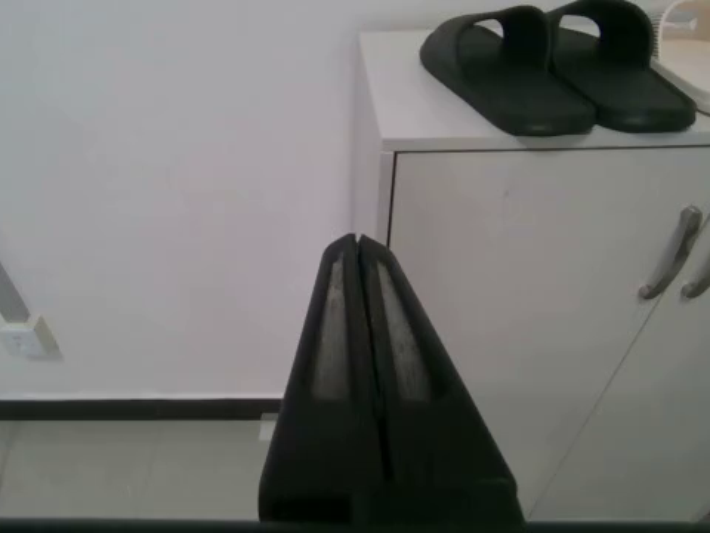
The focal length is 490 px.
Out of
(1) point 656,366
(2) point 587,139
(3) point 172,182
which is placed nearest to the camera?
(2) point 587,139

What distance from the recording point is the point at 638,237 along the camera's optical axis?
1.182ft

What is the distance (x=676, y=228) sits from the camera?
0.358 meters

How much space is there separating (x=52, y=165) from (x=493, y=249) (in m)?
0.525

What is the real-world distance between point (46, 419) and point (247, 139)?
70.0 centimetres

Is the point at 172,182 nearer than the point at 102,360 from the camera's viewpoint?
Yes

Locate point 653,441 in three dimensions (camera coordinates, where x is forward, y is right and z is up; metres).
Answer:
(0.555, 0.333, -0.197)

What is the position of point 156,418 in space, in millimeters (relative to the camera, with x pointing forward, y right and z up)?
(865, -376, -286)

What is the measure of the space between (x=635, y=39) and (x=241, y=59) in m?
0.362

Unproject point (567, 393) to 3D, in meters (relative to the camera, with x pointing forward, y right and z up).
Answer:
(0.482, 0.207, -0.124)

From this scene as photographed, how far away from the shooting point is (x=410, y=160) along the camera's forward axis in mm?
299

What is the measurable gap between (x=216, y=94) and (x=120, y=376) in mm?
540

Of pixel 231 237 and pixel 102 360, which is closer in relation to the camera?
pixel 231 237

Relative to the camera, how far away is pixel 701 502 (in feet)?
2.150

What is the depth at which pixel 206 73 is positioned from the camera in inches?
20.15

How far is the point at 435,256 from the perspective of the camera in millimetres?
350

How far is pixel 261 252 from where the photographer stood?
2.156 feet

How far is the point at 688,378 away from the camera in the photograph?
0.478 m

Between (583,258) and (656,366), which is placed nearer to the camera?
(583,258)

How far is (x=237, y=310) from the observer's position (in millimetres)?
722

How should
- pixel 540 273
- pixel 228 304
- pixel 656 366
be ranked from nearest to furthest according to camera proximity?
pixel 540 273 → pixel 656 366 → pixel 228 304

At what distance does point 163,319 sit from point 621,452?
641mm

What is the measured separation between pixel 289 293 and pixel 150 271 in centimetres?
20.3
